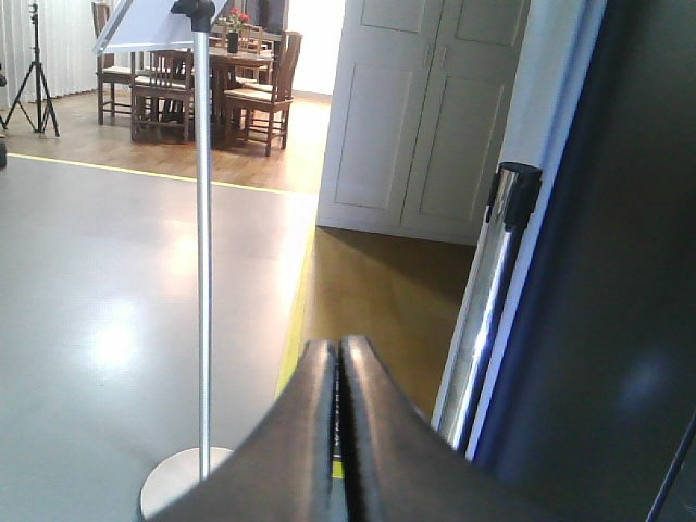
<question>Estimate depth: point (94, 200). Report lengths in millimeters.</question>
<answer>2695 mm</answer>
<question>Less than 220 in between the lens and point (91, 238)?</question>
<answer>yep</answer>
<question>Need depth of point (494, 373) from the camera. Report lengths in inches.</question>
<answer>45.6 in</answer>
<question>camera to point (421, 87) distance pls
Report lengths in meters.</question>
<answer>2.707 m</answer>
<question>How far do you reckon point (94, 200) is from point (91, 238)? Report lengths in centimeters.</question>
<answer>45.1 cm</answer>
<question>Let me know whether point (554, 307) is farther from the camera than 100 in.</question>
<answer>nope</answer>
